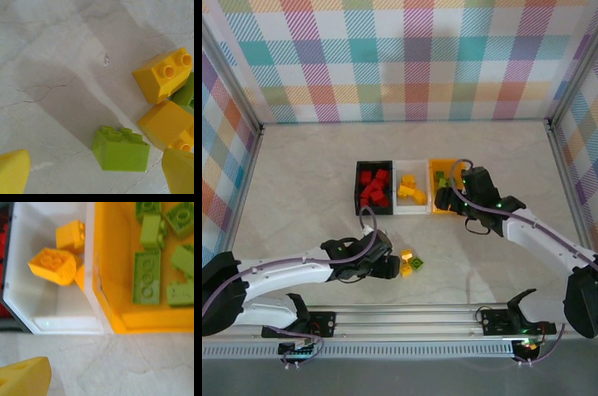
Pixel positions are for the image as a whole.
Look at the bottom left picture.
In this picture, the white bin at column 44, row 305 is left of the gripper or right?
Left
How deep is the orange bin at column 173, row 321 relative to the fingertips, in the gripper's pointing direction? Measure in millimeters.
78 mm
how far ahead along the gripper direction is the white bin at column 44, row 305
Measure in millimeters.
157 mm
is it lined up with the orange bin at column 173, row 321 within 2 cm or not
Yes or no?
No
